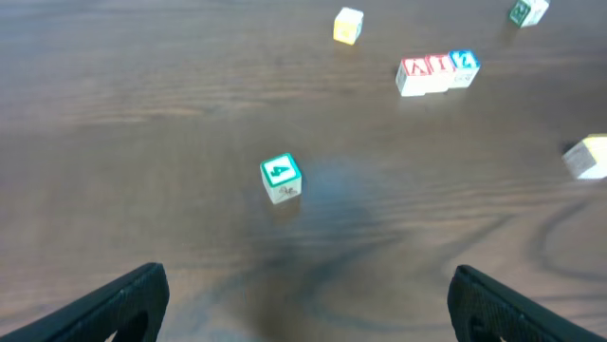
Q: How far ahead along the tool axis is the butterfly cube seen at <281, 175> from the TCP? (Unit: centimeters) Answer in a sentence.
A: The forward distance from the fingertips along the tool axis to the butterfly cube seen at <281, 175> is 17.2 cm.
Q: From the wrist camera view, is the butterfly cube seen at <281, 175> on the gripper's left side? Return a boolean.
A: true
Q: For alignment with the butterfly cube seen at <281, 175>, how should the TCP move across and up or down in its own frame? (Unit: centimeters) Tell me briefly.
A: Shift 2.1 cm left and 5.0 cm down.
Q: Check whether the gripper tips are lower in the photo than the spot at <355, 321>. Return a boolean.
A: False.
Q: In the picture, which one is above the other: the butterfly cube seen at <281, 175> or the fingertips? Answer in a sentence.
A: The butterfly cube seen at <281, 175> appears above the fingertips in the picture.
